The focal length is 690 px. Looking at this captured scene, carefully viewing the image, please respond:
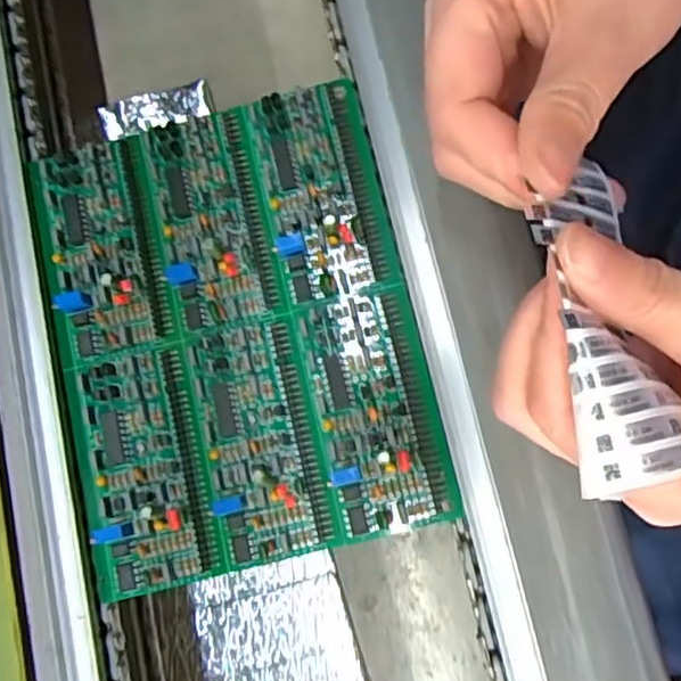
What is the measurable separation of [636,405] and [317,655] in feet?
0.736

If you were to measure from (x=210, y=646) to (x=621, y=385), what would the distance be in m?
0.249

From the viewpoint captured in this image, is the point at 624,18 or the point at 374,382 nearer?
the point at 624,18

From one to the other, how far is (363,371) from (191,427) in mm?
64

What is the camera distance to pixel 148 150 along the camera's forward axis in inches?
10.39

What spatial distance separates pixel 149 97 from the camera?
14.59 inches

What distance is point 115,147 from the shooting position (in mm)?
265

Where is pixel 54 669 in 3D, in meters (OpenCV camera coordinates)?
(-0.093, 0.107, 0.224)

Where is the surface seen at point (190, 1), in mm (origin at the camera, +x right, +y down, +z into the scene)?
(-84, -191, 396)

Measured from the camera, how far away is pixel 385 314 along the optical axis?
0.810ft

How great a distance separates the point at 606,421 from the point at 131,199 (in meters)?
0.189

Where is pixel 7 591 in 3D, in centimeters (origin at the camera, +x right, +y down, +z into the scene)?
(-10.6, 8.0, 22.0)

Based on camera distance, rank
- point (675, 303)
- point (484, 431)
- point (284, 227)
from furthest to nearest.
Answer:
point (284, 227)
point (484, 431)
point (675, 303)

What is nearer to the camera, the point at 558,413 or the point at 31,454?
the point at 558,413

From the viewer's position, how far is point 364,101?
26.3cm

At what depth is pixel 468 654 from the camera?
0.321 meters

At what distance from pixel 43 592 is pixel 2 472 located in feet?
0.139

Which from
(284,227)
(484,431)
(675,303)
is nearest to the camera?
(675,303)

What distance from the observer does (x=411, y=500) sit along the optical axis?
0.232 meters

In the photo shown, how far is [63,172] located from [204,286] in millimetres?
72

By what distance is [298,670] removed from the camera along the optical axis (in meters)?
0.317

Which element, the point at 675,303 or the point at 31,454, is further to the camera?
the point at 31,454

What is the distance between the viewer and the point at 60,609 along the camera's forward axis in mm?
228
